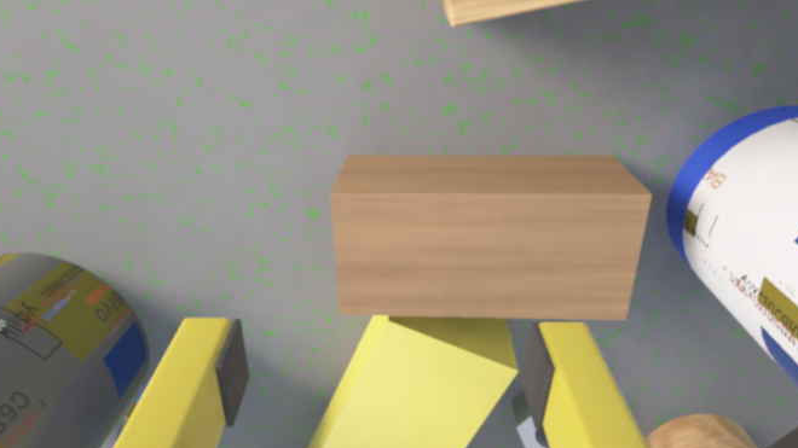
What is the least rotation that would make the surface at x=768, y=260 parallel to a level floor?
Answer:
90 degrees
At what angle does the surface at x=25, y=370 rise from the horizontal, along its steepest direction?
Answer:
88 degrees
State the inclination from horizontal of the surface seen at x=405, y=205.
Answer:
0 degrees
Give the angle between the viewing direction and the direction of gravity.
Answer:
25 degrees
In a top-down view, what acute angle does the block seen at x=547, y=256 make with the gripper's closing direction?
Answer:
2 degrees
